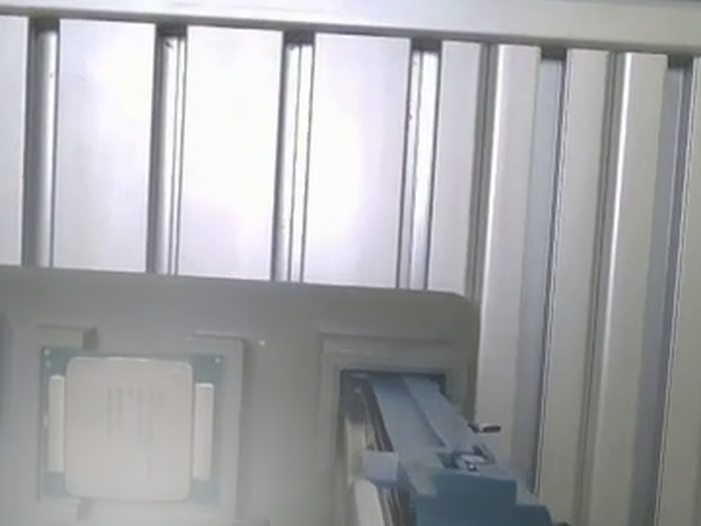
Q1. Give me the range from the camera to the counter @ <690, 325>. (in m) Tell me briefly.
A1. The counter @ <690, 325> sits about 0.243 m away.

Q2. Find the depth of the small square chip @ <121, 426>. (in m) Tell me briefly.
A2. The depth is 0.216 m.

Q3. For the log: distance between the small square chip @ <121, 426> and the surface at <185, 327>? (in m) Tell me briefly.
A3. Roughly 0.034 m in a straight line.

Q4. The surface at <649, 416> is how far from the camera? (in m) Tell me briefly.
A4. 0.244 m.

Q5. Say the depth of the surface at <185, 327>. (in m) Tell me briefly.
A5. Close to 0.228 m.

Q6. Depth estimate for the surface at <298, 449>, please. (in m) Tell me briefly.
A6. 0.229 m from the camera.

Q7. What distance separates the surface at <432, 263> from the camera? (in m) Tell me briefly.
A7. Its depth is about 0.240 m.

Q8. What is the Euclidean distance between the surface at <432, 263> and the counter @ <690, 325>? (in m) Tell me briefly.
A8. 0.085 m

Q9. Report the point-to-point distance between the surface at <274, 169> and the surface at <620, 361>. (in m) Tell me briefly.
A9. Roughly 0.124 m.

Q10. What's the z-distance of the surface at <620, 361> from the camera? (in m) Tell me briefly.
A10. Approximately 0.242 m.

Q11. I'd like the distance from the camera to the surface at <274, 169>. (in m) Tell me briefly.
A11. Close to 0.237 m.

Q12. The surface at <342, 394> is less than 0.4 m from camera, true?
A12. yes

